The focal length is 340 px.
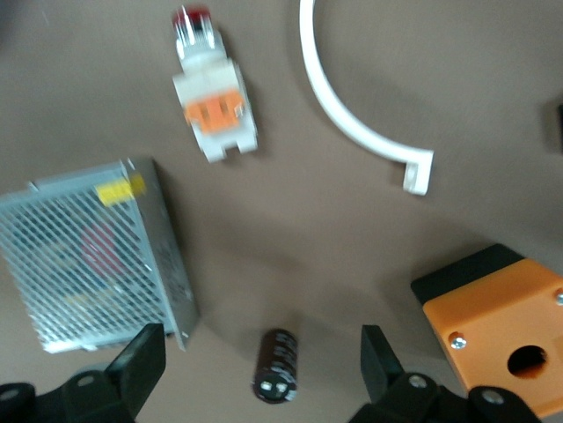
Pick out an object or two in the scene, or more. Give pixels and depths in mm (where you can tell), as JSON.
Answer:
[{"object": "orange button box", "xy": [501, 327], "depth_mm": 184}, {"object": "capacitor", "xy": [276, 367], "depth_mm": 221}, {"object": "mesh power supply", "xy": [92, 256]}]

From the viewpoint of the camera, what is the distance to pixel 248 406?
0.282 meters

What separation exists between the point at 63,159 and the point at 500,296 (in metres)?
0.293

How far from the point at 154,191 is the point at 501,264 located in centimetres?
22.9

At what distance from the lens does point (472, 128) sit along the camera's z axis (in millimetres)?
218

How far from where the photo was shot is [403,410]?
0.090 metres

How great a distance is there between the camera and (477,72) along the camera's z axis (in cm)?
20.9

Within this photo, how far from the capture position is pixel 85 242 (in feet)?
0.691

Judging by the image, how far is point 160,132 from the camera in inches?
9.04

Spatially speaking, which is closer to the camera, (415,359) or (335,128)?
(335,128)

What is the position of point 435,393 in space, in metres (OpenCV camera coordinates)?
(0.045, 0.053, 0.100)

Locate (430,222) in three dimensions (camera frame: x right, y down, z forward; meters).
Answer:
(0.101, 0.005, 0.235)

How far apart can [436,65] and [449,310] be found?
149 mm

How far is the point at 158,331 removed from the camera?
145 millimetres

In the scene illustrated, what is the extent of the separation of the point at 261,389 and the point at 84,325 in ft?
0.411

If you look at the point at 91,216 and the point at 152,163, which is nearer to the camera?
the point at 91,216

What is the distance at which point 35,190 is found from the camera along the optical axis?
0.203 metres
